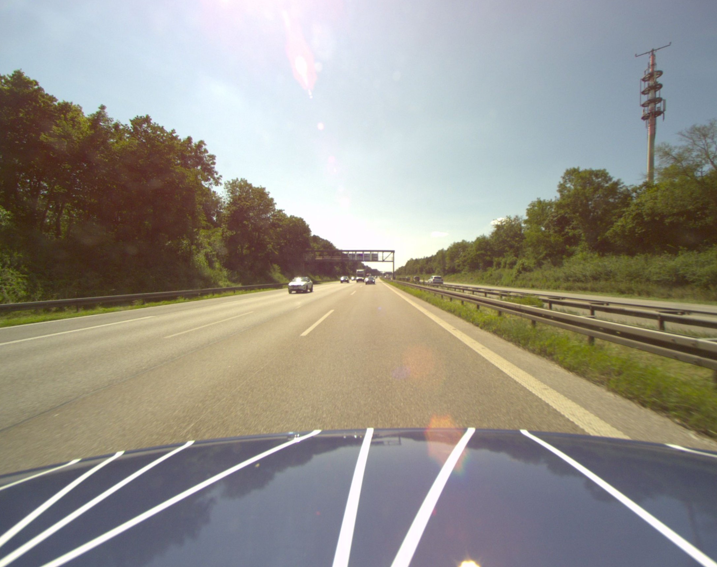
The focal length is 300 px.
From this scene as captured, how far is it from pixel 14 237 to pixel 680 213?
5478cm

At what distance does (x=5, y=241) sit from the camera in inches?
709

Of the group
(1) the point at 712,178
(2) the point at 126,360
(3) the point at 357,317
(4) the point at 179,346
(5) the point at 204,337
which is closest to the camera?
(2) the point at 126,360

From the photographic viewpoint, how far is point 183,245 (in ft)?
117

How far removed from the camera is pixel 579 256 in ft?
139

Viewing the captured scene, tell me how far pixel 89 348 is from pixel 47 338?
10.7 ft

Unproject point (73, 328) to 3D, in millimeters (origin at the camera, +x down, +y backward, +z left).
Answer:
(1633, -11346, 10339)

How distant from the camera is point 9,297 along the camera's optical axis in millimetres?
14890

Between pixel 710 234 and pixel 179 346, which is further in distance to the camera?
pixel 710 234

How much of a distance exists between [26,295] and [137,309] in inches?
180

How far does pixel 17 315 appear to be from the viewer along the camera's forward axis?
14.6 meters

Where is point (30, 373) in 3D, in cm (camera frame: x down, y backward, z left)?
(169, -596, 620)

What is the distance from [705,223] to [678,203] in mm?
2710

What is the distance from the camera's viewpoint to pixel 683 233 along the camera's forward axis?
94.0 feet

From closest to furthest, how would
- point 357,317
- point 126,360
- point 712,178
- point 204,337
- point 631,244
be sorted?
point 126,360
point 204,337
point 357,317
point 712,178
point 631,244

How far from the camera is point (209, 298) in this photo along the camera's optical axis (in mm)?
25036

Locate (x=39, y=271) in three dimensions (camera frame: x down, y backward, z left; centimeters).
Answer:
(-68, -1800, 1830)

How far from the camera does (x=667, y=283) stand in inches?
1010

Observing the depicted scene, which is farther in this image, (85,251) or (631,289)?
(631,289)

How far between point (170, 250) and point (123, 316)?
73.3 ft

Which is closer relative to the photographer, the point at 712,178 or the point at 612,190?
the point at 712,178

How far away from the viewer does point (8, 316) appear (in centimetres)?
1436

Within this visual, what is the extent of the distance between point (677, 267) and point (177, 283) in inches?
1732
